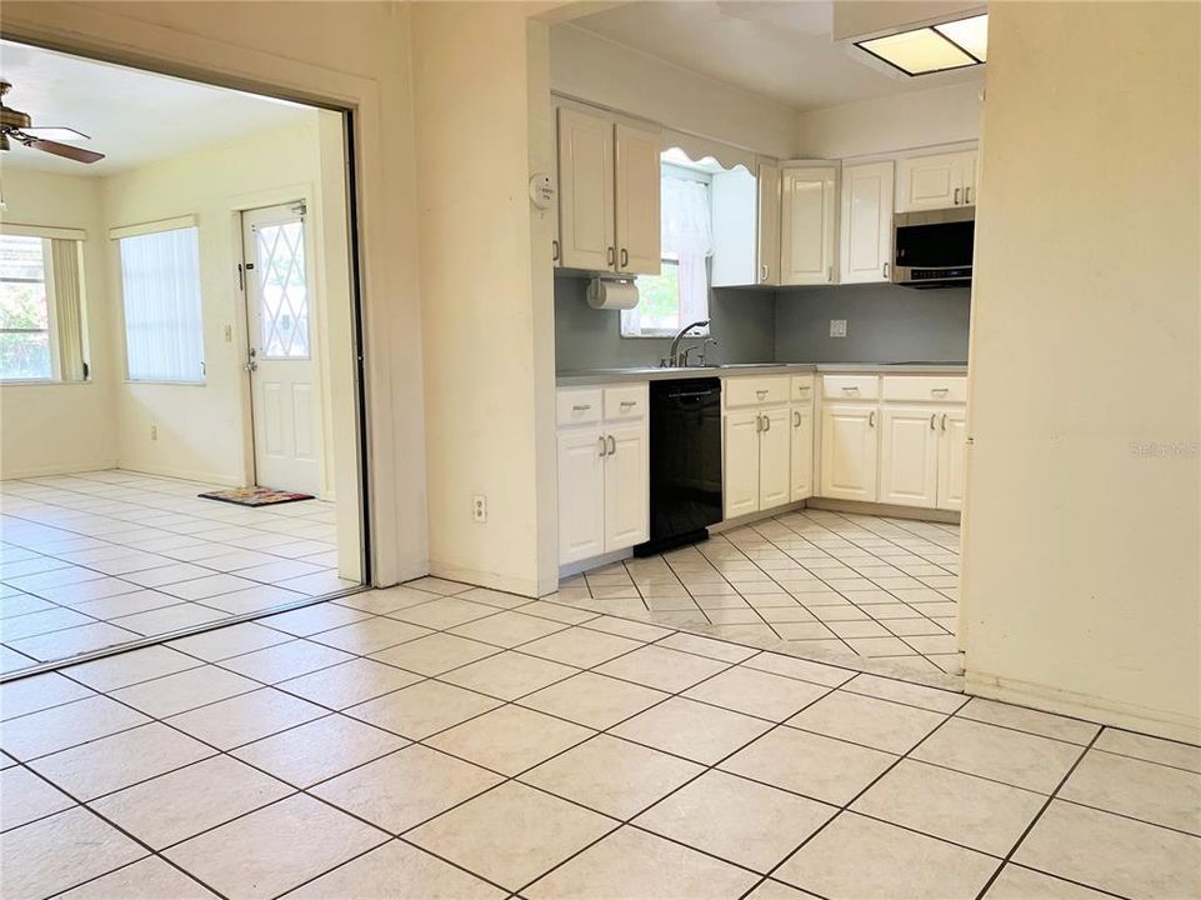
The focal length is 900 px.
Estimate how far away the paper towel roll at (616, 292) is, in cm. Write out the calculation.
Edge pixels: (586, 292), (640, 296)
Real span ≈ 27.5 cm
Span in pixels = sqrt((640 - 586)^2 + (296 - 292)^2) = 54 px
Depth = focal length * real span / span in pixels = 900 * 27.5 / 54 = 458.3 cm
